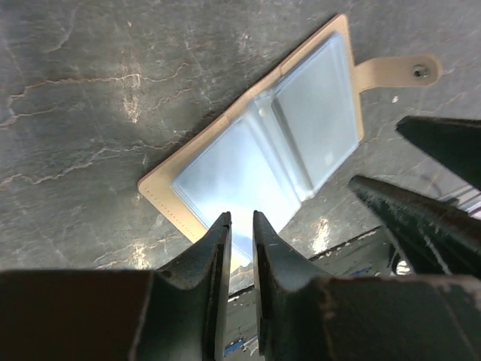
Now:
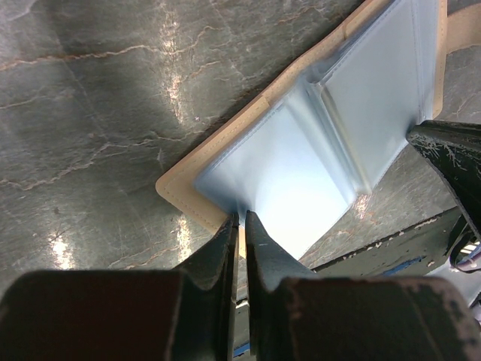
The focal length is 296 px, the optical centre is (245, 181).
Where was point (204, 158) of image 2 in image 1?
[179, 162]
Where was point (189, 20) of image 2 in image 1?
[171, 58]
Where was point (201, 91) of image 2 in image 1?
[178, 110]
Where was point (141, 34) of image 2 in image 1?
[137, 66]
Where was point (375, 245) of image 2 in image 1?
[325, 254]
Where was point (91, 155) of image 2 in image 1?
[91, 156]
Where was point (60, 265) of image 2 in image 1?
[53, 257]
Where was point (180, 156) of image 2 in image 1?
[161, 162]
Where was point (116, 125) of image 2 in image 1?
[113, 133]
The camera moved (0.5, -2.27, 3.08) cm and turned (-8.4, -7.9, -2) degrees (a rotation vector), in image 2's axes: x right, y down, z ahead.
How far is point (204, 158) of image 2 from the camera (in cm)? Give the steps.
Match in image 1: (179, 162)
Lens distortion: small
Corrected for the turn = (179, 162) rotated by (8.4, 7.9, 2) degrees = (221, 117)
Shift in y = 117 − 158 = -41 px
Pixels from centre = 117 − 181 = -64 px
Depth = (focal length × move down − pixels from centre × move ahead) / shift = (296 × (-2.27) − (-64) × 3.08) / (-41) = (-671.92 − (-197.12)) / (-41) = -474.8 / (-41) = 11.6 cm
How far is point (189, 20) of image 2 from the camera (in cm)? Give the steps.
Match in image 1: (171, 58)
Lens distortion: small
Corrected for the turn = (171, 58) rotated by (8.4, 7.9, 2) degrees = (215, 5)
Shift in x = 215 − 189 = 26 px
Pixels from centre = 215 − 245 = -30 px
Depth = (focal length × move right − pixels from centre × move ahead) / shift = (296 × 0.5 − (-30) × 3.08) / 26 = (148 − (-92.4)) / 26 = 240.4 / 26 = 9.2 cm
